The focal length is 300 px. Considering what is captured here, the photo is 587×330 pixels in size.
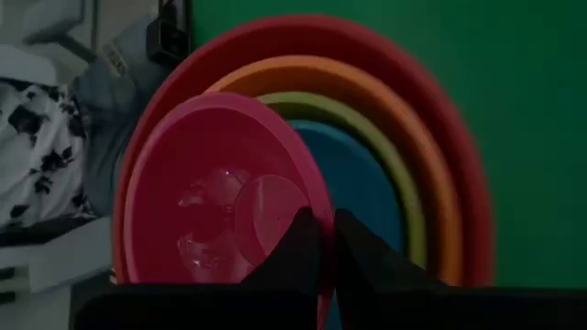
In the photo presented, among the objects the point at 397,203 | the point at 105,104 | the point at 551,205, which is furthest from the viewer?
the point at 105,104

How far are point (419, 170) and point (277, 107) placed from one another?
108 mm

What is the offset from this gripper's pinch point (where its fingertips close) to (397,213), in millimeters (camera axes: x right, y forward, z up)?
(49, 61, -8)

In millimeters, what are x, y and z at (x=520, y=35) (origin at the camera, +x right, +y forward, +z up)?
(169, 220, 98)

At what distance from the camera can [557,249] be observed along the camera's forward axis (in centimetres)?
19.8

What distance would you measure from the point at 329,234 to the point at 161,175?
3.94 inches

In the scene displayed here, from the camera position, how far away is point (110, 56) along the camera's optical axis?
19.71 inches

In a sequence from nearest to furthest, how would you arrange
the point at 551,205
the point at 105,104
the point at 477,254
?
the point at 477,254 < the point at 551,205 < the point at 105,104

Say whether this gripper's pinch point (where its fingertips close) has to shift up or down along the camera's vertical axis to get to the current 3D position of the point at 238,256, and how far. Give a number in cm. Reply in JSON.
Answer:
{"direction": "down", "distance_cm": 2.8}

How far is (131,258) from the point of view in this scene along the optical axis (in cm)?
14.7

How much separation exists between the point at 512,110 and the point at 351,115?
0.424 feet

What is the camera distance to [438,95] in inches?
5.74

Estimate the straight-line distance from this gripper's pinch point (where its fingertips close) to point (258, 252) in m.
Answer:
0.06

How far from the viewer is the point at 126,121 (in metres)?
0.46

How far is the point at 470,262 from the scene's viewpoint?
0.470 ft

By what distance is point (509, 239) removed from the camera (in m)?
0.21

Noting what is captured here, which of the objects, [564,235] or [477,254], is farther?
[564,235]

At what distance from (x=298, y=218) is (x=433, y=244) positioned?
9.5cm

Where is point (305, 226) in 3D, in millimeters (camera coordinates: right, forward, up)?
(4, 86, -17)

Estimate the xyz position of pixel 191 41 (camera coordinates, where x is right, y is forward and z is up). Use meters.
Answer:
(-0.130, 0.378, 0.159)

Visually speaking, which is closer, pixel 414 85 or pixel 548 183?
pixel 414 85

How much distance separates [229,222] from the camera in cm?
15.9

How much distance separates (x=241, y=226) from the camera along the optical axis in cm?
15.5

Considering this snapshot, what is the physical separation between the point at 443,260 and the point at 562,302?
121 millimetres

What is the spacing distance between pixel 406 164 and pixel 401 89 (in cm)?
4.1

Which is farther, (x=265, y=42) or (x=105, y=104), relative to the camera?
(x=105, y=104)

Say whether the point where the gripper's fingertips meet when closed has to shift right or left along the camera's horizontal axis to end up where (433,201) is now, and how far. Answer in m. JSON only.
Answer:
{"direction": "right", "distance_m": 0.060}
